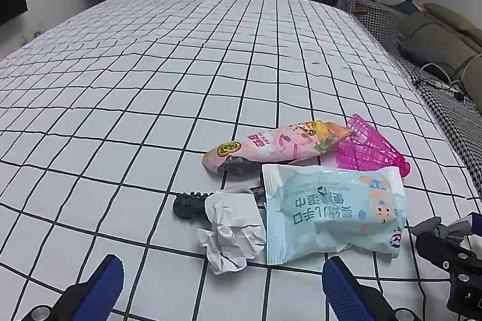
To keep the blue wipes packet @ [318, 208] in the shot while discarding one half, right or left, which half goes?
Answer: left
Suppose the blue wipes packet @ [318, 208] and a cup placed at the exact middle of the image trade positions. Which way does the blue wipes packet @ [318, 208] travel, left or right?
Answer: left
